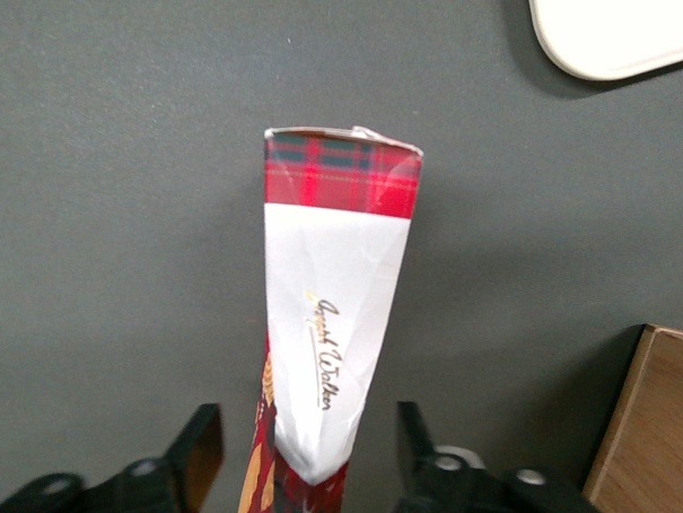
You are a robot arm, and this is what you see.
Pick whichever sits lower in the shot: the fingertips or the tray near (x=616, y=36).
the fingertips
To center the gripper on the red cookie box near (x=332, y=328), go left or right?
right
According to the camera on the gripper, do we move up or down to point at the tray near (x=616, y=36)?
up
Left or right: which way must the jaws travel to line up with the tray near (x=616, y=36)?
right
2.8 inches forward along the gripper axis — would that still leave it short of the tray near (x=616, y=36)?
nope
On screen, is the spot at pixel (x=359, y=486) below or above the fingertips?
below
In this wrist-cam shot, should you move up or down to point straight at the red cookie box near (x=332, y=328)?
up
